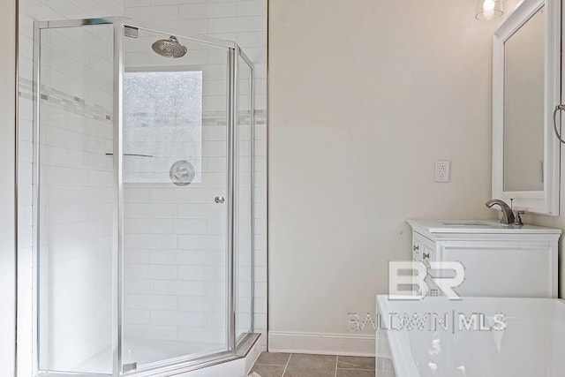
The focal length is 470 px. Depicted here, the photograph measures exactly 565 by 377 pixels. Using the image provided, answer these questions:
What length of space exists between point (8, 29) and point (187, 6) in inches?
50.0

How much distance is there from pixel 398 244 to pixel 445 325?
107 cm

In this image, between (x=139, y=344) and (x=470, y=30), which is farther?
(x=470, y=30)

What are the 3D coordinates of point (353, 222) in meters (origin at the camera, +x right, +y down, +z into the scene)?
(0.46, 0.22, 3.06)

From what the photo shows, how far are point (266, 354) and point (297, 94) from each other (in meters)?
1.70

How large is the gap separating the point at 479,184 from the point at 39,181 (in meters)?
2.51

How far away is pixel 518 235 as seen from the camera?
2.24 metres

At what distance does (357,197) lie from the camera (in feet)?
10.0

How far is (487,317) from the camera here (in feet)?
6.63

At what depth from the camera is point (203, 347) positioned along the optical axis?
2.65m

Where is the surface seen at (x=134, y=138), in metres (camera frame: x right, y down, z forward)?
(-0.76, -0.26, 2.42)

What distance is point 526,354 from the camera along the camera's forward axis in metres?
1.90

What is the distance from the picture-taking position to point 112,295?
237 cm

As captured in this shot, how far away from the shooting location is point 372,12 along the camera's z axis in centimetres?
305

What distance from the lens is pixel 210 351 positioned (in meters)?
2.64

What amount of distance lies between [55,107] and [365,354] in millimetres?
2334

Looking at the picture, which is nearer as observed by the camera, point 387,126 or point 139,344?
point 139,344

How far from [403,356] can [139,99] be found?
1.78 meters

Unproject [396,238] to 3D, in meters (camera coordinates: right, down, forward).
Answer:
(0.73, 0.32, 3.03)

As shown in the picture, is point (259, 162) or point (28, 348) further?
point (259, 162)

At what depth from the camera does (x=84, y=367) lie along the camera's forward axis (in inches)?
96.4
